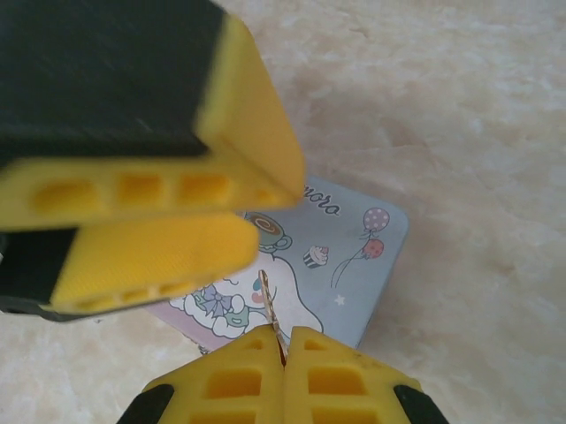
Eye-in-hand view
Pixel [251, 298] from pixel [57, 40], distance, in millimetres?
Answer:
They're about 176 millimetres apart.
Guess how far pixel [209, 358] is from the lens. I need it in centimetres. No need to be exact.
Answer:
Roughly 7 centimetres from the viewpoint.
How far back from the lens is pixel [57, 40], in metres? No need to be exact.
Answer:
0.05 metres, roughly.
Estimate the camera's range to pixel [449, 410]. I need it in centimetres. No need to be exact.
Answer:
Estimated at 23 centimetres.
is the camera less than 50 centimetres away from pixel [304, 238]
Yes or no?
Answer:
Yes.
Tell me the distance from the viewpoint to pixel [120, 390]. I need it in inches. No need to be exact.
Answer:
Approximately 11 inches.
